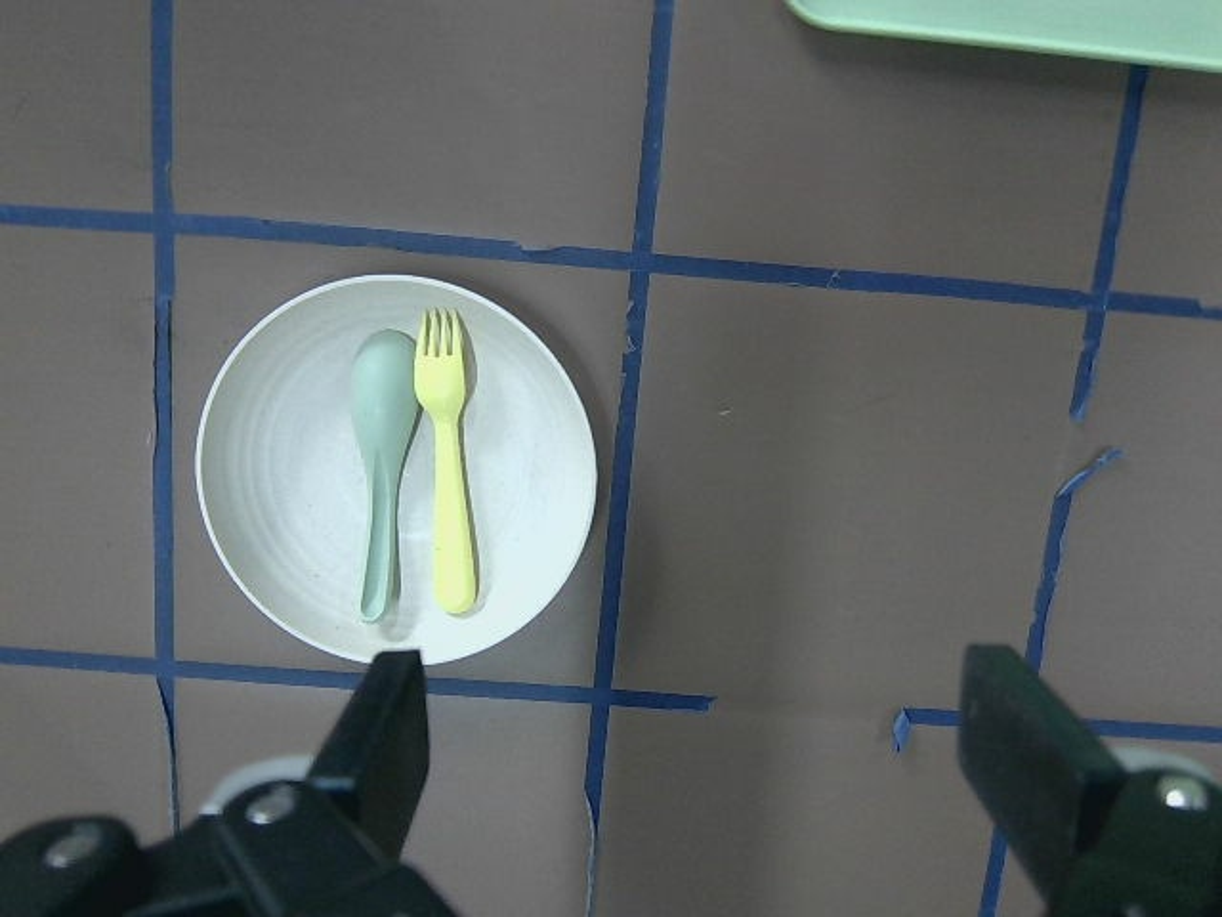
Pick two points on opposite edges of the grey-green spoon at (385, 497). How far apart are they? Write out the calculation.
Physical size ≈ 14.2 cm
Opposite edges: (385, 331), (385, 610)
Size in pixels = 610 - 331 = 279 px
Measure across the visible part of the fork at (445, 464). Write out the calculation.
Physical size ≈ 15.5 cm
Opposite edges: (435, 309), (455, 613)
Size in pixels = √((455 - 435)² + (613 - 309)²) = 305 px
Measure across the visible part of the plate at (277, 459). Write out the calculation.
Physical size ≈ 19.5 cm
Opposite edges: (195, 469), (594, 469)
Size in pixels = 594 - 195 = 399 px
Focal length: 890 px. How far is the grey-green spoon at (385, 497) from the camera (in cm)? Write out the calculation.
Depth = focal length × physical size / size in pixels = 890 × 14.2 / 279 = 45.3 cm
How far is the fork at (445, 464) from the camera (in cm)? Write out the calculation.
Depth = focal length × physical size / size in pixels = 890 × 15.5 / 305 = 45.2 cm
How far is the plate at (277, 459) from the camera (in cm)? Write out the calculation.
Depth = focal length × physical size / size in pixels = 890 × 19.5 / 399 = 43.5 cm
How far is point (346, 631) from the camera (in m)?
0.463
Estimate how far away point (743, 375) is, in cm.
46.0
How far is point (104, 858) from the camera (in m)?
0.091
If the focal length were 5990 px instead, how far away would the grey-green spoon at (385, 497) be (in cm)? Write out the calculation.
Depth = focal length × physical size / size in pixels = 5990 × 14.2 / 279 = 304.9 cm
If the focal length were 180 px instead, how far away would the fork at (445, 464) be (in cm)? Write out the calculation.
Depth = focal length × physical size / size in pixels = 180 × 15.5 / 305 = 9.1 cm
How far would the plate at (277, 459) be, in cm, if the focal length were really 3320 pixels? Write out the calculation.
Depth = focal length × physical size / size in pixels = 3320 × 19.5 / 399 = 162.3 cm
